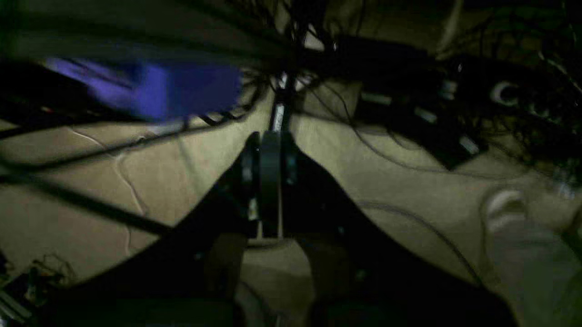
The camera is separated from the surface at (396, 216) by 49.7 cm.
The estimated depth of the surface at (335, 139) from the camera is 46.4 cm.
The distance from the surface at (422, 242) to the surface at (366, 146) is 23.5 cm.
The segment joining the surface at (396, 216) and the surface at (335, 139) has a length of 20.0 cm.
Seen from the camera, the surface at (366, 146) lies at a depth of 45.8 cm.
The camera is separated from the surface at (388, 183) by 47.6 cm.
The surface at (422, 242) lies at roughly 50.5 cm from the camera.
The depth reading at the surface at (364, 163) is 47.0 cm.
